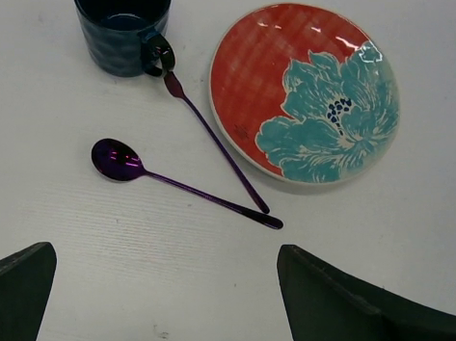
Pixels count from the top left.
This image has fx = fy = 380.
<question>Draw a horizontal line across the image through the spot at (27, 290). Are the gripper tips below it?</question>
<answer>no</answer>
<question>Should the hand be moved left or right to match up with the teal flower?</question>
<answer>right</answer>
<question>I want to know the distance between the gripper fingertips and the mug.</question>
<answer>about 13.7 inches</answer>
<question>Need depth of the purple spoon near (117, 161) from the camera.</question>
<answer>about 14.4 inches</answer>
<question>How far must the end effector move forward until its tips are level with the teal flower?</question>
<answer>about 10.8 inches</answer>
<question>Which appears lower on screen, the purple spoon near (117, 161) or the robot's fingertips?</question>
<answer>the robot's fingertips</answer>
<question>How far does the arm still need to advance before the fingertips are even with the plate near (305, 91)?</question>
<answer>about 11.2 inches</answer>
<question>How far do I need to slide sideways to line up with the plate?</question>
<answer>right 5.6 inches</answer>
